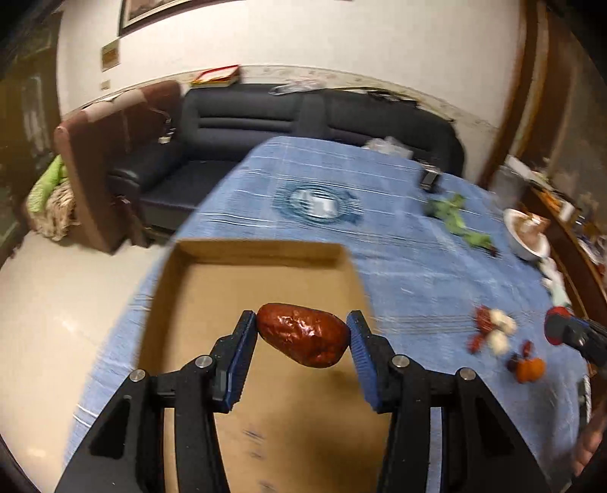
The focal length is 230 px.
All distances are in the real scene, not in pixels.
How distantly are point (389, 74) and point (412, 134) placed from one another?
0.45 metres

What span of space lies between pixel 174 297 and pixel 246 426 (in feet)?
0.50

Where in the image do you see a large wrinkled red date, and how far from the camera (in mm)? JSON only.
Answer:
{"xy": [304, 334], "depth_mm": 102}

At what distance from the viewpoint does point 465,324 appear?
250 millimetres

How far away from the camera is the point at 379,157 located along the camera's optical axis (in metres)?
0.59

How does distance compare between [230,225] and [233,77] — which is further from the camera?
[233,77]

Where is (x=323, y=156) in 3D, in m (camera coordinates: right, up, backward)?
(0.053, 0.246, -0.541)

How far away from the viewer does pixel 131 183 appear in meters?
0.93

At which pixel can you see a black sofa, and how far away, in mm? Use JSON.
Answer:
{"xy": [304, 121], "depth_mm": 1141}

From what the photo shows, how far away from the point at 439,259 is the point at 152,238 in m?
1.41

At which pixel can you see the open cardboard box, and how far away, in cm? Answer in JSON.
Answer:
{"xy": [213, 288], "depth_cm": 24.2}

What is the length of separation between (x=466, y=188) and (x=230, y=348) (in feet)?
2.42

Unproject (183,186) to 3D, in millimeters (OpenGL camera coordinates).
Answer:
(-615, 355, -1054)

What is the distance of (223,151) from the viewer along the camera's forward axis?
1.22 metres

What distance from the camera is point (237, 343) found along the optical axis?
91 mm

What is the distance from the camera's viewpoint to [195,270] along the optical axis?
0.25m

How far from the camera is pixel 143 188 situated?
96.8 cm

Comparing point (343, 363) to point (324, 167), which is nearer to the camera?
point (343, 363)

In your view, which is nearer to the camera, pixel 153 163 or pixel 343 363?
pixel 343 363

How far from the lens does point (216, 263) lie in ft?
0.87
